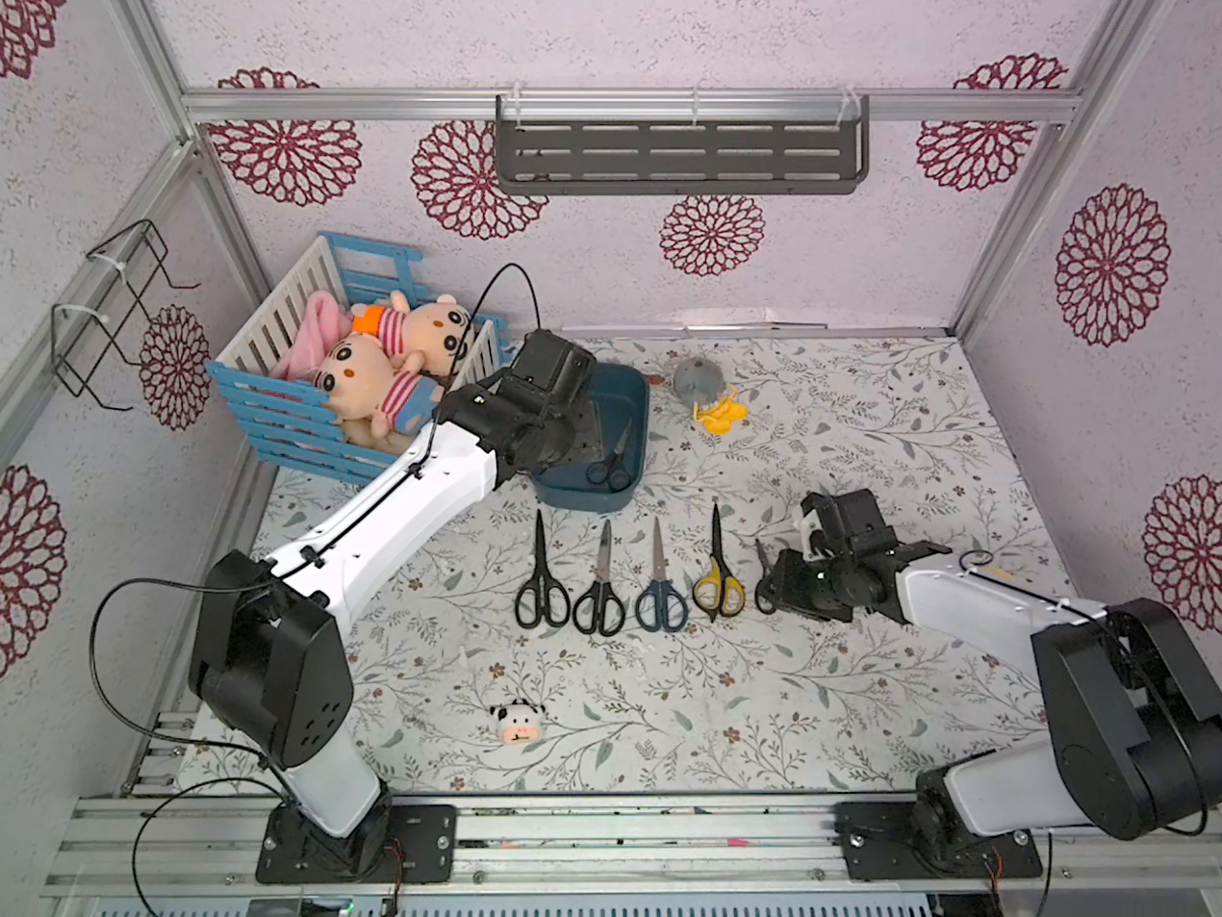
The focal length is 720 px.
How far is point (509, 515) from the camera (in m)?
1.02
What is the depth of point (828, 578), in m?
0.79
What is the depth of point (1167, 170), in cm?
83.6
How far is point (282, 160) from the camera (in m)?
1.03
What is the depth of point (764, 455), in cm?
107.8
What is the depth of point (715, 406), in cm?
113.1
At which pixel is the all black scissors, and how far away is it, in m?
(542, 598), 0.930 m
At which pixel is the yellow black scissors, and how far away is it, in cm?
(717, 591), 93.6 cm
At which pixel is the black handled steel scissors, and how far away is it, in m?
(600, 607), 0.925 m
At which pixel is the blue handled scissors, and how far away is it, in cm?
(662, 603), 92.7 cm
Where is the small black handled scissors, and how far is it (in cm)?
(618, 478), 104.8 cm
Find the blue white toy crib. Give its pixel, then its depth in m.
(338, 366), 0.972 m
